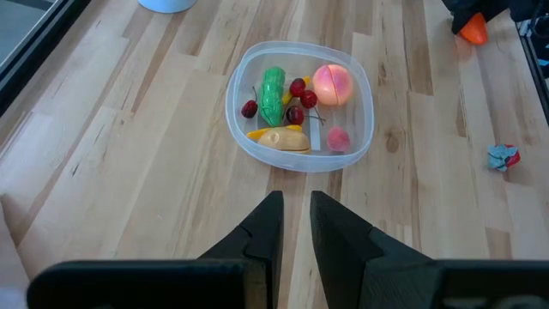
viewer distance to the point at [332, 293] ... 0.080 meters
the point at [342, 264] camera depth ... 0.072 meters
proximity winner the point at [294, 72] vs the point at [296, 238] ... the point at [296, 238]
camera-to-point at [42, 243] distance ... 0.264 meters
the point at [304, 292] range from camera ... 0.276 meters
